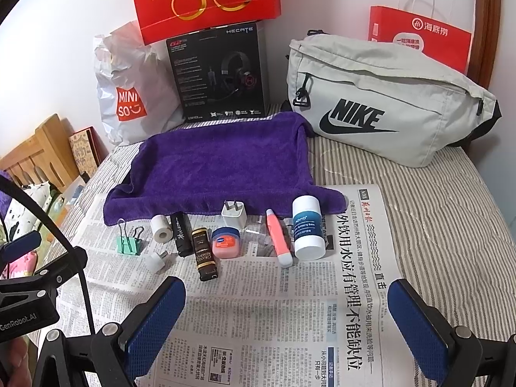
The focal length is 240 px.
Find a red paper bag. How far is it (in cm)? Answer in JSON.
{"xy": [421, 33], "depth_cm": 32.9}
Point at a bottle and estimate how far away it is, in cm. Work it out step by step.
Position in the image: (308, 228)
Endpoints: (306, 195), (310, 260)
Size in the image = √((310 - 306)² + (260 - 195)²) = 65 px
Physical size ≈ 8.1 cm
Depth = focal length × physical size / size in the image = 240 × 8.1 / 65 = 29.9 cm
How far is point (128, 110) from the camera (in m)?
0.42
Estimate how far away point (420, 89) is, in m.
0.31
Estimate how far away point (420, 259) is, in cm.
27.0
